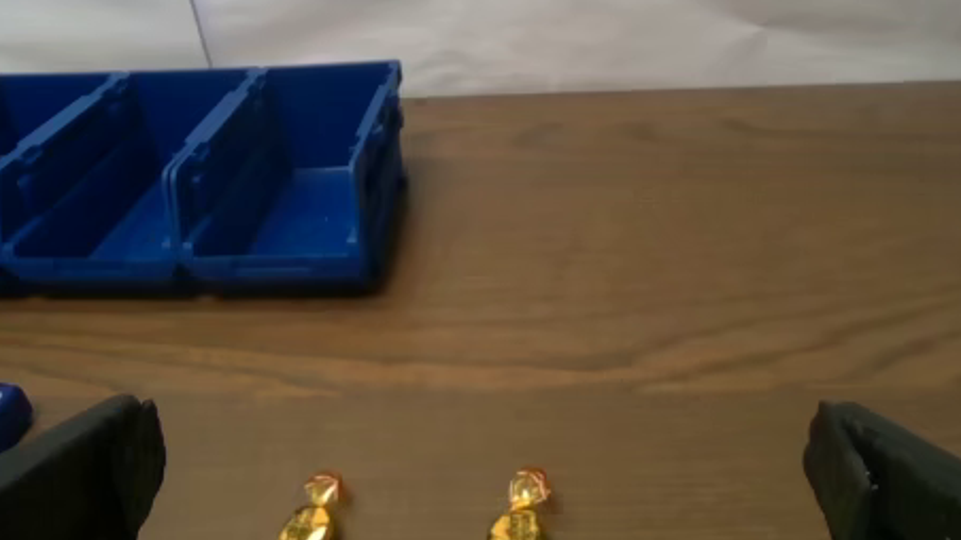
remaining fingertip advance to the blue three-compartment tray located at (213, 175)? Tell me briefly. -> Roughly 27.2 cm.
What lateral offset separates the blue three-compartment tray from the gripper's fingertips? Tell me briefly. -> Just about 16.2 cm left.
